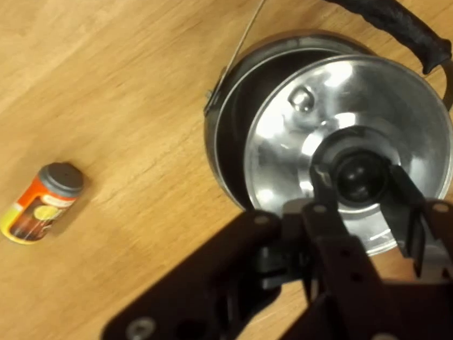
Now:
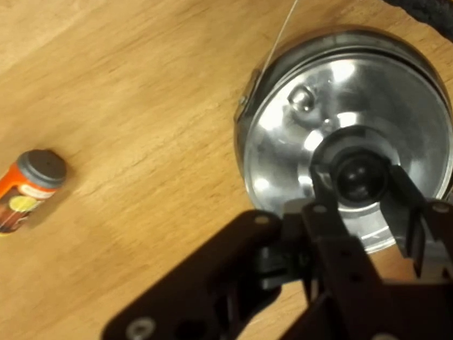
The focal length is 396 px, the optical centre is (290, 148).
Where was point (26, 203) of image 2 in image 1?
[49, 212]
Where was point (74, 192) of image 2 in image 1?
[92, 200]
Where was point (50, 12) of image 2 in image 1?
[60, 36]
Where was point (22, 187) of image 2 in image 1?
[45, 197]
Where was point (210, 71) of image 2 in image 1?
[207, 79]
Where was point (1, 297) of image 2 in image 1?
[33, 302]
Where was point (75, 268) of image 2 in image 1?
[97, 272]
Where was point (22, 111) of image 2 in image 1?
[41, 128]
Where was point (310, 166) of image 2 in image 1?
moved
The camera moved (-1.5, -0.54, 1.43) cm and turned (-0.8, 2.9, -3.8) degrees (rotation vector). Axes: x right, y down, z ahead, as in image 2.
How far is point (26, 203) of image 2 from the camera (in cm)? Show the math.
In image 1: (49, 212)
Lens distortion: small
Corrected for the turn = (49, 212) rotated by (0.8, -2.9, 3.8) degrees = (17, 191)
Disparity in y = 191 − 203 = -12 px
Pixels from centre = 191 − 148 = 43 px
Depth = (focal length × move down − pixels from centre × move ahead) / disparity = (396 × (-0.54) − 43 × 1.43) / (-12) = (-213.84 − 61.49) / (-12) = -275.33 / (-12) = 22.9 cm
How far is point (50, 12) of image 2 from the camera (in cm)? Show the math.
In image 1: (60, 36)
Lens distortion: small
Corrected for the turn = (60, 36) rotated by (0.8, -2.9, 3.8) degrees = (40, 10)
Disparity in x = 40 − 50 = -10 px
Pixels from centre = 40 − 290 = -250 px
Depth = (focal length × move right − pixels from centre × move ahead) / disparity = (396 × (-1.5) − (-250) × 1.43) / (-10) = (-594 − (-357.5)) / (-10) = -236.5 / (-10) = 23.6 cm
